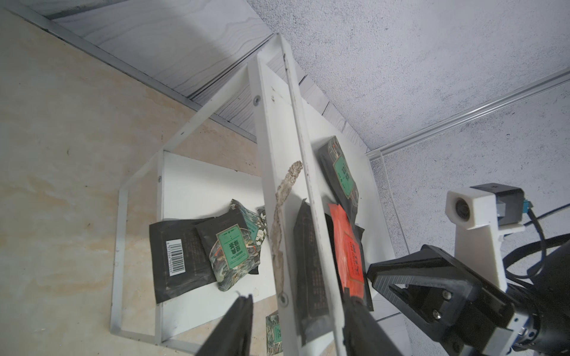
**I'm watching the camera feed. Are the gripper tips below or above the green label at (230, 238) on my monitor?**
below

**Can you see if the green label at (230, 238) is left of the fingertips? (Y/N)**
Y

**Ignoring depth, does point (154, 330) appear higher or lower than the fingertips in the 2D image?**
lower

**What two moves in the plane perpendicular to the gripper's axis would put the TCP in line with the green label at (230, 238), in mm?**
left by 85 millimeters / down by 93 millimeters

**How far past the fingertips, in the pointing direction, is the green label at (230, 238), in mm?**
154 millimeters

